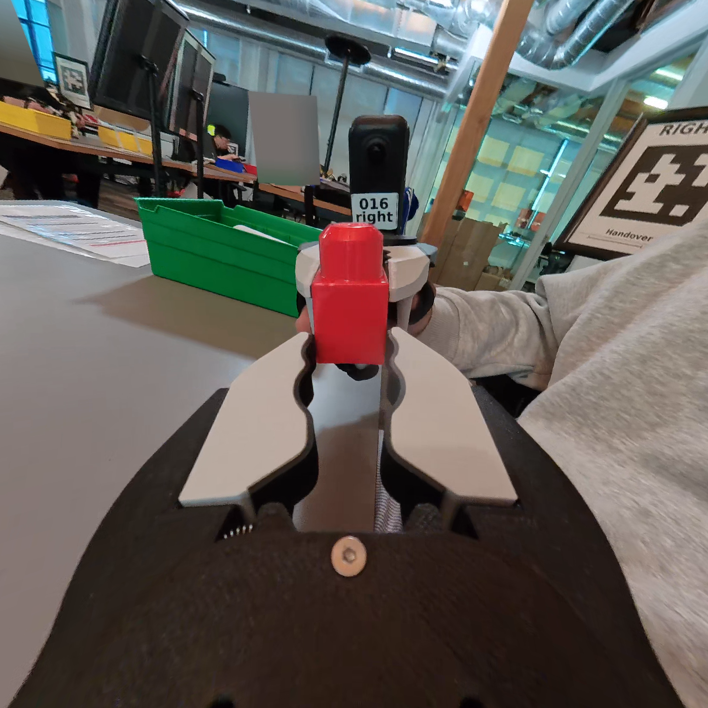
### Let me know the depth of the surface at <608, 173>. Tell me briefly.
The surface at <608, 173> sits 65.8 cm from the camera.

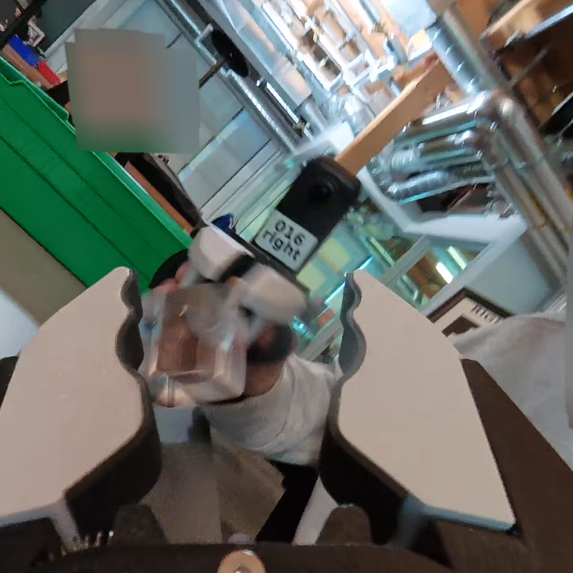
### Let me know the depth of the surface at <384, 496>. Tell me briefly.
The surface at <384, 496> sits 6.7 cm from the camera.

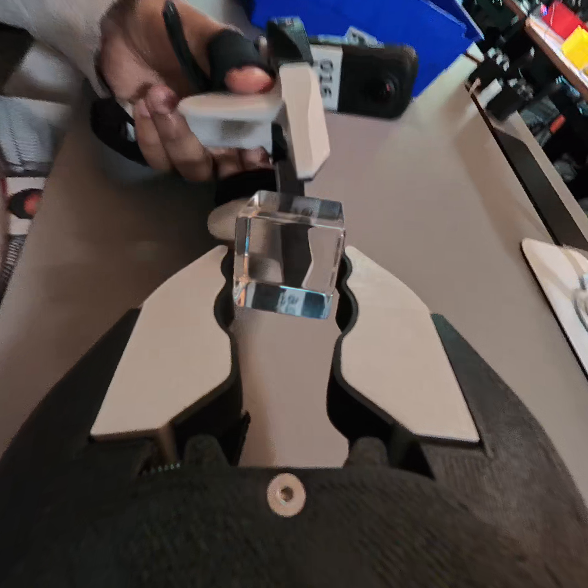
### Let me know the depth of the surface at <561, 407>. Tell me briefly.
The surface at <561, 407> sits 30.7 cm from the camera.

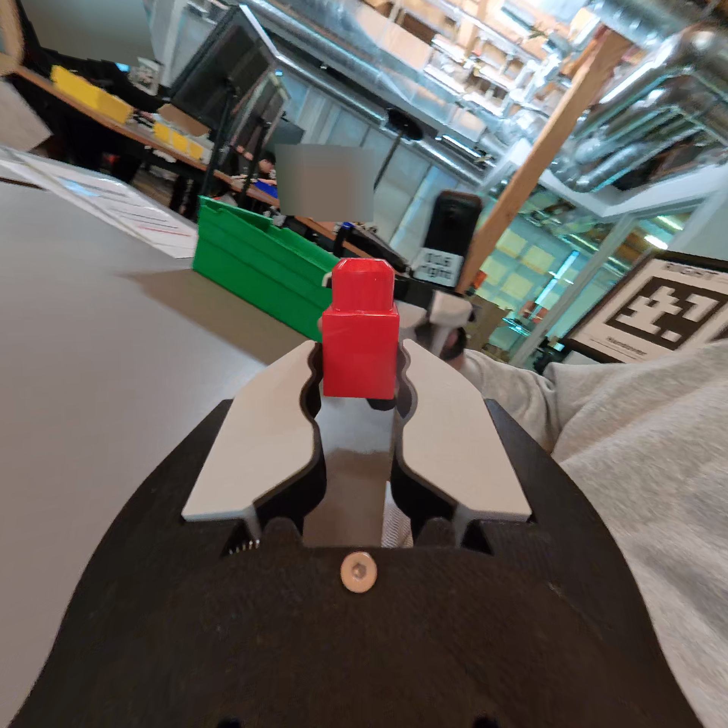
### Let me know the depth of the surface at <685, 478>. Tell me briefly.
The surface at <685, 478> sits 22.6 cm from the camera.

